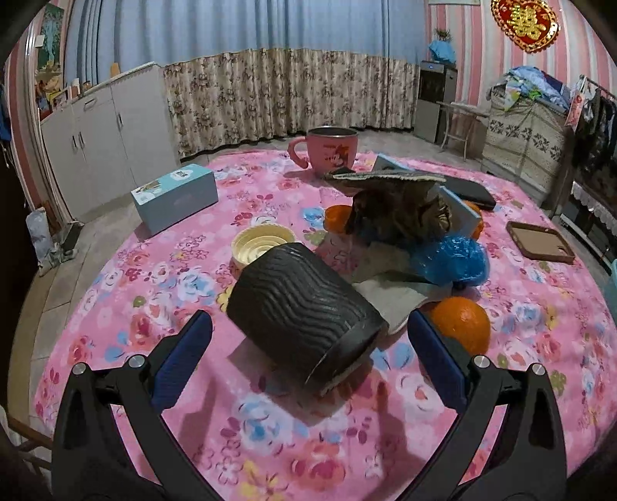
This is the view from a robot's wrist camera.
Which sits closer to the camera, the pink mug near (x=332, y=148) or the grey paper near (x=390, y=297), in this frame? grey paper
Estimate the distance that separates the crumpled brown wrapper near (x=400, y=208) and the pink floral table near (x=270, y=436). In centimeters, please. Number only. 18.3
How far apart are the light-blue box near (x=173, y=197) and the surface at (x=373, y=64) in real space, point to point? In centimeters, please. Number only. 278.1
